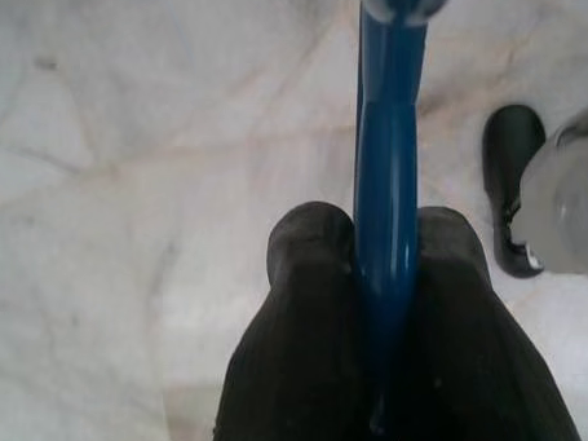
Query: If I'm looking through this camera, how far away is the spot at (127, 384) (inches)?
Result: From the look of it, the spot at (127, 384) is 29.7 in from the camera.
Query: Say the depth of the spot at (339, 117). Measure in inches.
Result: The z-distance from the camera to the spot at (339, 117) is 23.9 in.
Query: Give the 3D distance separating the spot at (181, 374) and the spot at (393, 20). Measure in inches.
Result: The spot at (393, 20) lies at a distance from the spot at (181, 374) of about 28.1 in.
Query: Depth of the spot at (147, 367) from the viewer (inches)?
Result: The estimated depth of the spot at (147, 367) from the camera is 29.0 in.
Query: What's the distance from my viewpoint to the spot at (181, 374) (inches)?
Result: The z-distance from the camera to the spot at (181, 374) is 28.5 in.
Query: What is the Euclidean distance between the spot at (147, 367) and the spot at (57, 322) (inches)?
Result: Taking depth into account, the spot at (147, 367) and the spot at (57, 322) are 6.2 in apart.
